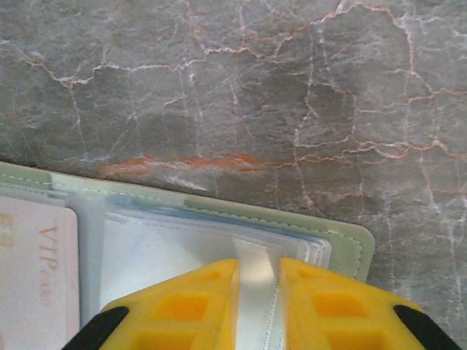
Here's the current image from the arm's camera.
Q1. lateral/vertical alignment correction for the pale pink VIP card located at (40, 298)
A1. 7.6 cm to the left, 1.9 cm down

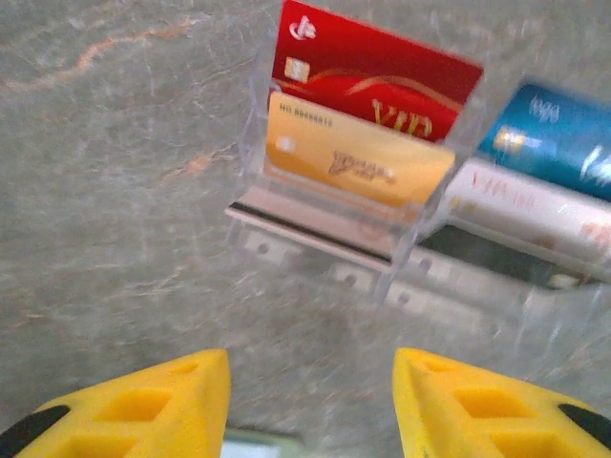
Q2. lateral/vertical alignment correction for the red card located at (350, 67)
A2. 1.7 cm to the right, 6.4 cm up

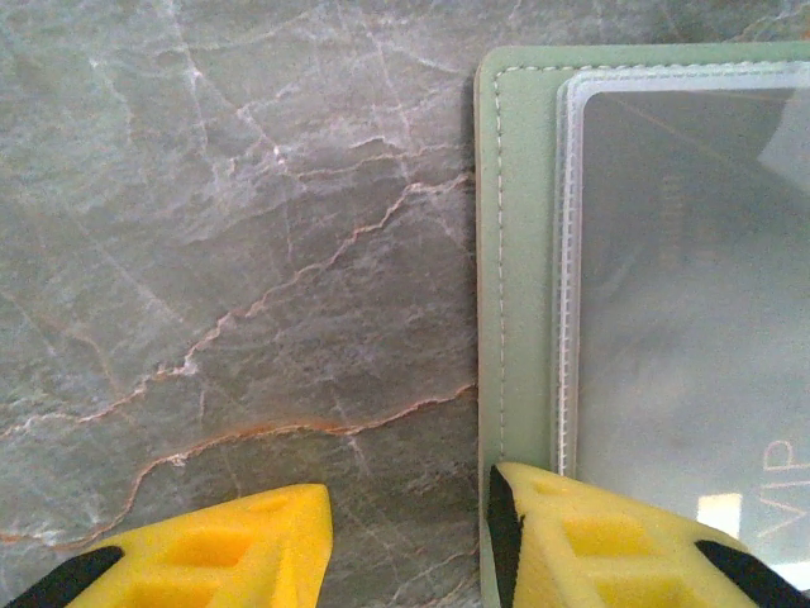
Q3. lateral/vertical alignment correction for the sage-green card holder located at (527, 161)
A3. 2.0 cm to the right, 5.7 cm up

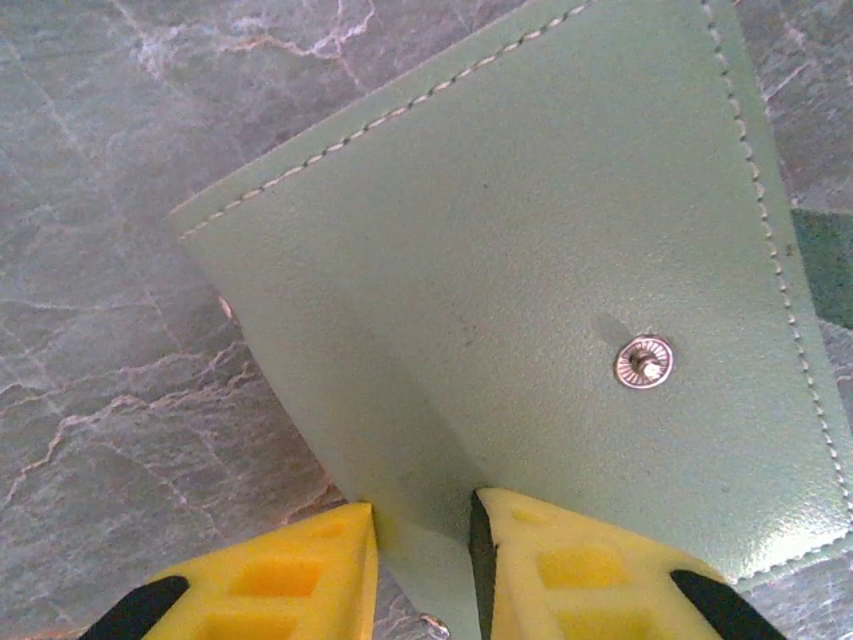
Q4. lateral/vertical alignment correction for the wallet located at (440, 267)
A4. 0.2 cm to the right, 4.7 cm up

